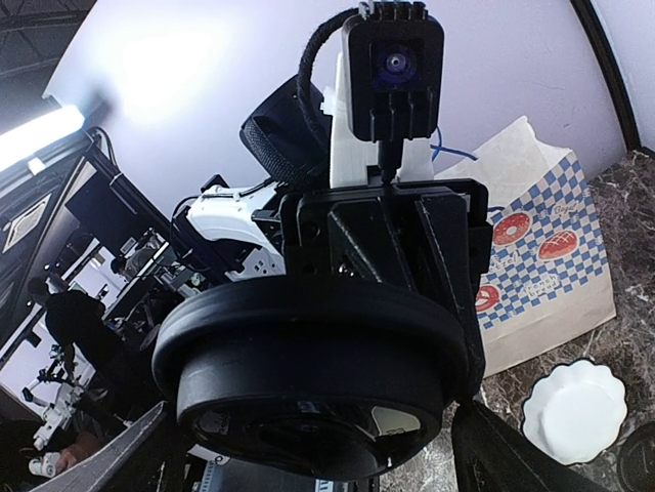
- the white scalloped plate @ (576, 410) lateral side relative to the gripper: right
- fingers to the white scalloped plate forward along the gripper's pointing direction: 14.5 cm
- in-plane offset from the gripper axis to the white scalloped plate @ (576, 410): right by 32.7 cm / down by 24.1 cm
